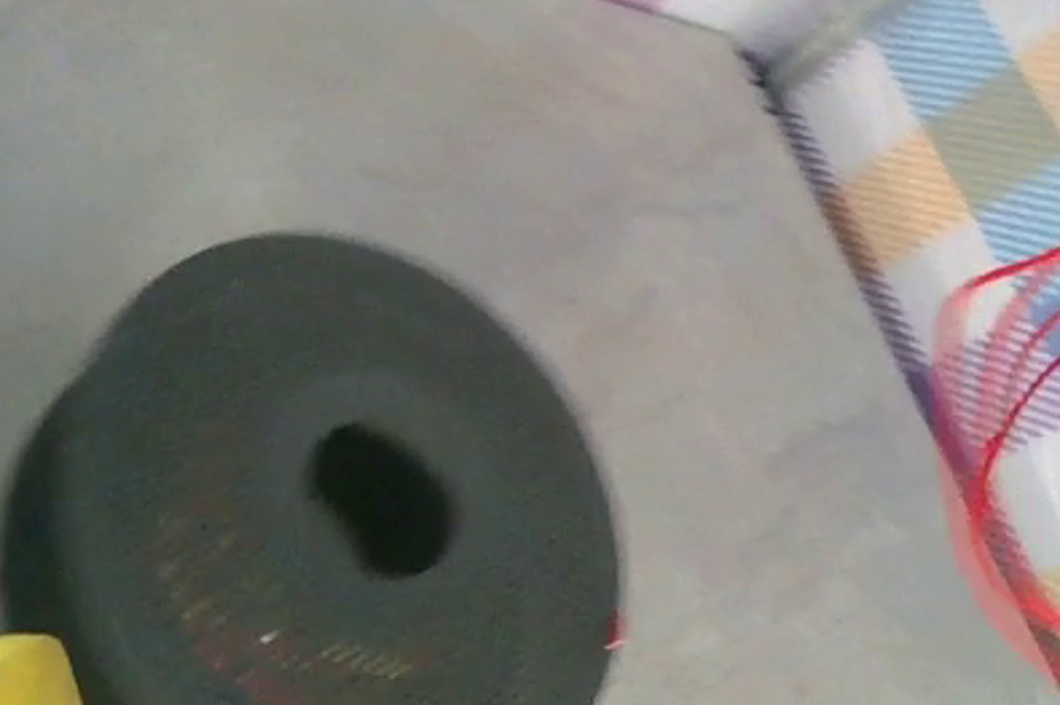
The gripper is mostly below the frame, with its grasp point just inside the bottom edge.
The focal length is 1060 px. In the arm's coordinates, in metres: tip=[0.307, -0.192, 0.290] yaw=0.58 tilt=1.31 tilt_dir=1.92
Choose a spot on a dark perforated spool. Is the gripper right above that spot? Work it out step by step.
Dark perforated spool: pixel (336, 542)
Where the gripper would land: below the image
Gap right in the image ≈ 0.064 m
Gap up in the image ≈ 0.128 m
Image right, in the arm's axes = (cos(yaw), sin(yaw)) = (cos(0.58), sin(0.58)) = (0.836, 0.548)
Image up, in the arm's axes = (-sin(yaw), cos(yaw)) = (-0.548, 0.836)
Move = gap right × image right + gap up × image up = 0.064 × (0.836, 0.548) + 0.128 × (-0.548, 0.836) = (-0.017, 0.142) m
Target = tip + move = (0.307, -0.192) + (-0.017, 0.142) = (0.290, -0.050) m
Distance to move = √((-0.017)² + 0.142²) = 0.143 m
Lined up (within 0.02 m)? 0.143 ≥ 0.02, so no
